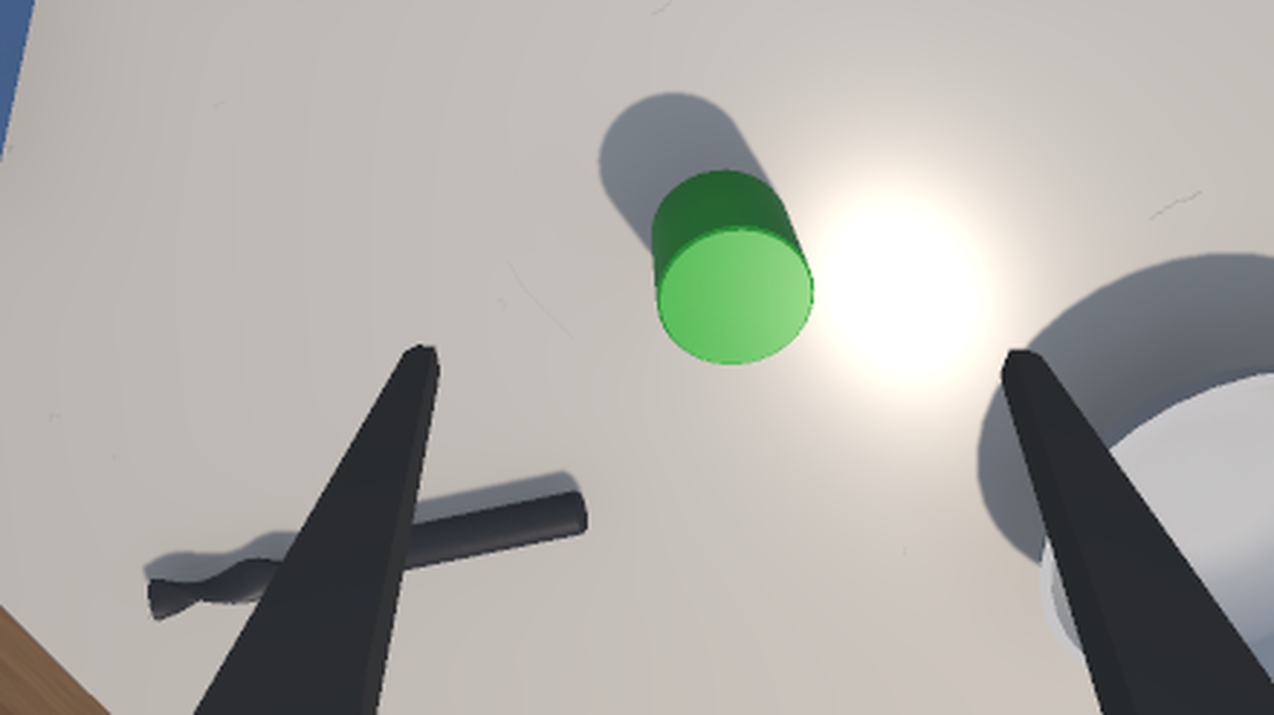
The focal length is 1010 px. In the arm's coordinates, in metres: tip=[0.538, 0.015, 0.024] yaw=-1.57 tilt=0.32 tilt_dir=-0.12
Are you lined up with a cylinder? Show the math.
Cylinder: at (728, 267)
Spot straight below the gripper: (672, 102)
Gap right in the image ~ 0.010 m
Gap up in the image ~ -0.025 m
Image right, in the arm's axes = (cos(yaw), sin(yaw)) = (cos(-1.57), sin(-1.57)) = (0.001, -1.000)
Image up, in the arm's axes = (-sin(yaw), cos(yaw)) = (1.000, 0.001)
Move = gap right * image right + gap up * image up = 0.010 * (0.001, -1.000) + (-0.025) * (1.000, 0.001) = (-0.025, -0.010) m
Target = tip + move = (0.538, 0.015) + (-0.025, -0.010) = (0.513, 0.005) m
Distance to move = sqrt((-0.025)**2 + (-0.010)**2) = 0.027 m
Lined up (within 0.02 m)? 0.027 >= 0.02, so no
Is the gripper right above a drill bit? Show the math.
Drill bit: at (424, 548)
Spot straight below the gripper: (672, 102)
Gap right in the image ~ -0.063 m
Gap up in the image ~ -0.117 m
Image right, in the arm's axes = (cos(yaw), sin(yaw)) = (cos(-1.57), sin(-1.57)) = (0.001, -1.000)
Image up, in the arm's axes = (-sin(yaw), cos(yaw)) = (1.000, 0.001)
Move = gap right * image right + gap up * image up = -0.063 * (0.001, -1.000) + (-0.117) * (1.000, 0.001) = (-0.117, 0.063) m
Target = tip + move = (0.538, 0.015) + (-0.117, 0.063) = (0.421, 0.078) m
Distance to move = sqrt((-0.117)**2 + 0.063**2) = 0.133 m
Lined up (within 0.02 m)? 0.133 >= 0.02, so no
